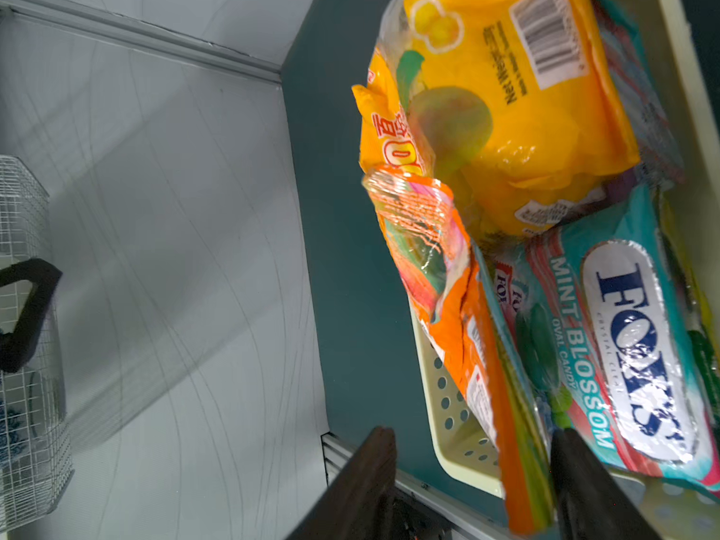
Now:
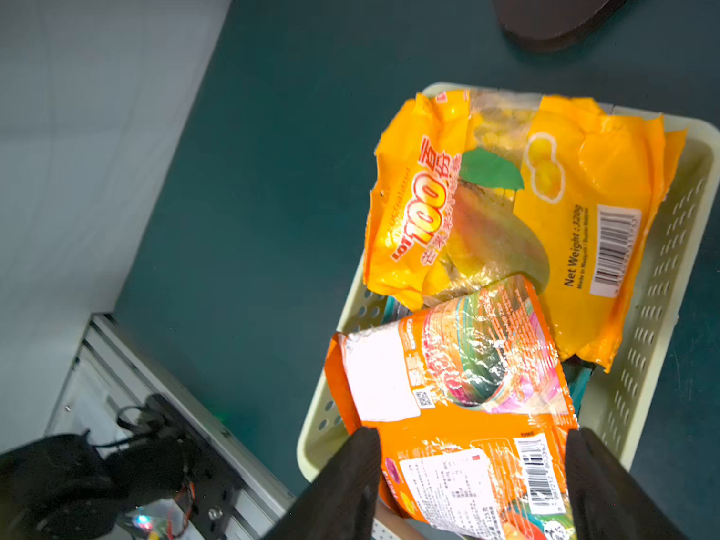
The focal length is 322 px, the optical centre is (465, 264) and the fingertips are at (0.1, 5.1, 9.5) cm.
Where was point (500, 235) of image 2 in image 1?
[435, 122]
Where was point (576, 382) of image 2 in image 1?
[629, 208]
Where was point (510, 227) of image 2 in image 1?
[434, 102]
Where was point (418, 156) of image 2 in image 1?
[377, 132]
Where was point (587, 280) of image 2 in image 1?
[529, 80]
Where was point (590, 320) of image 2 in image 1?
[564, 115]
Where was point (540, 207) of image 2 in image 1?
[446, 59]
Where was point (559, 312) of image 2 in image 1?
[520, 134]
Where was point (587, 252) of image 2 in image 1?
[514, 55]
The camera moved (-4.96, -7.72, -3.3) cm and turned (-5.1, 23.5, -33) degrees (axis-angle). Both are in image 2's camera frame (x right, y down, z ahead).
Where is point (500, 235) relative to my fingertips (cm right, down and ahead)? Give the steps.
Match in image 1: (435, 122)
Lens distortion: small
Corrected for the turn = (435, 122) rotated by (5.1, -23.5, 33) degrees = (399, 43)
Shift in y = 43 − 235 = -192 px
Pixels from centre = 43 − 264 = -221 px
Depth = (focal length × move down − pixels from centre × move ahead) ÷ shift = (322 × (-7.72) − (-221) × (-3.3)) ÷ (-192) = (-2485.84 − 729.3) ÷ (-192) = -3215.14 ÷ (-192) = 16.7 cm
Right of the camera = (x − centre x) × depth ÷ focal length = (500 − 465) × 16.7 ÷ 322 = 1.8 cm
Down from the camera = (y − centre y) × depth ÷ focal length = (235 − 264) × 16.7 ÷ 322 = -1.5 cm
Offset = (right, down, depth) − fingertips = (1.8, -1.5, 16.7) − (0.1, 5.1, 9.5) = (1.7, -6.6, 7.2) cm
Between the fingers? no
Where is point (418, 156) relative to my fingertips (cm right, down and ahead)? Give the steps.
Match in image 1: (377, 132)
Lens distortion: small
Corrected for the turn = (377, 132) rotated by (5.1, -23.5, 33) degrees = (333, -2)
Shift in y = -2 − 156 = -158 px
Pixels from centre = -2 − 264 = -266 px
Depth = (focal length × move down − pixels from centre × move ahead) ÷ shift = (322 × (-7.72) − (-266) × (-3.3)) ÷ (-158) = (-2485.84 − 877.8) ÷ (-158) = -3363.64 ÷ (-158) = 21.3 cm
Right of the camera ≈ -3.1 cm
Down from the camera ≈ -6.7 cm
Offset = (right, down, depth) − fingertips = (-3.1, -6.7, 21.3) − (0.1, 5.1, 9.5) = (-3.2, -11.8, 11.8) cm
Between the fingers? no
